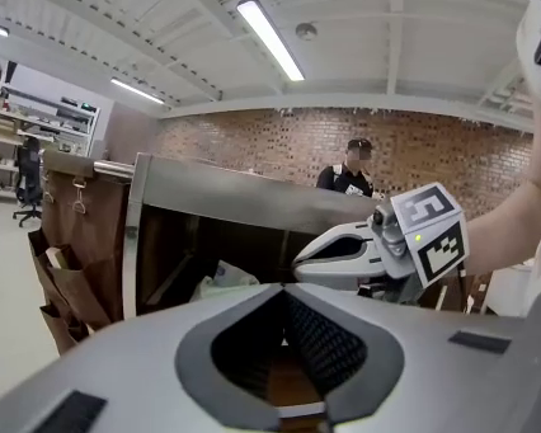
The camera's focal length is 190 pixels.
Q: How much distance lies between the point at (318, 330) and the point at (297, 111), point to point in metres? Digits only.
A: 3.0
Q: What's the range from the camera to the point at (146, 145) in metres? Digits only.
A: 3.9
Q: In this picture, how far from the camera is the point at (147, 122) in metres? Digits only.
A: 3.7
Q: Which of these is closer to the viewer: the point at (130, 208) or the point at (253, 109)?
A: point at (130, 208)
Q: Report the point-to-point distance between the point at (146, 145) and the point at (253, 109). Use metres. Digits only.
A: 2.9
Q: please estimate depth for the point at (297, 111)
Use metres. Digits only.
A: 2.5
